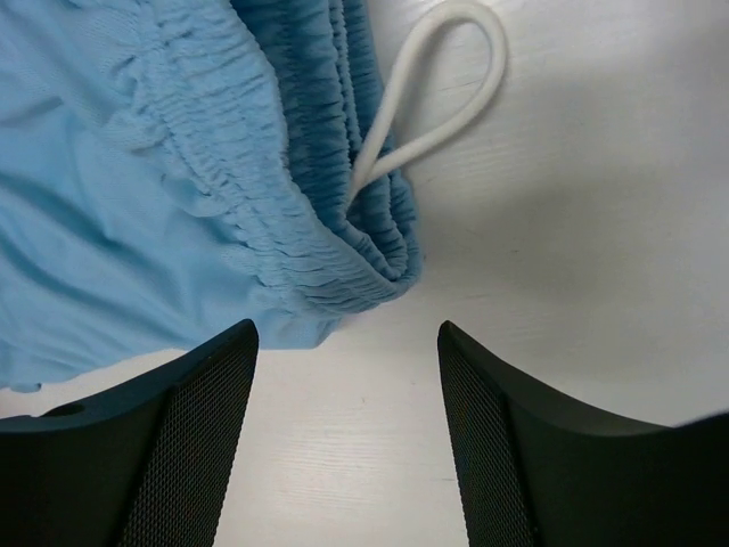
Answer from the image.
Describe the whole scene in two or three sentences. A light blue fabric item with a gathered, stretchy-looking edge lies on a pale, plain surface. A loop of white cord sticks out from the gathered edge. Two dark, textured gripper fingers reach in from the bottom corners, with a gap between them.
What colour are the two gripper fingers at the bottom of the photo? Black
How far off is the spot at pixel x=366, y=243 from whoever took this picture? Close to 17.6 centimetres.
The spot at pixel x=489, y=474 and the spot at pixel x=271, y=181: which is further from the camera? The spot at pixel x=271, y=181 lies farther out.
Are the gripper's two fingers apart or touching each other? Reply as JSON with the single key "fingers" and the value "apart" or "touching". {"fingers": "apart"}
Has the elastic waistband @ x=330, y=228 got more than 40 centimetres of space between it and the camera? No.
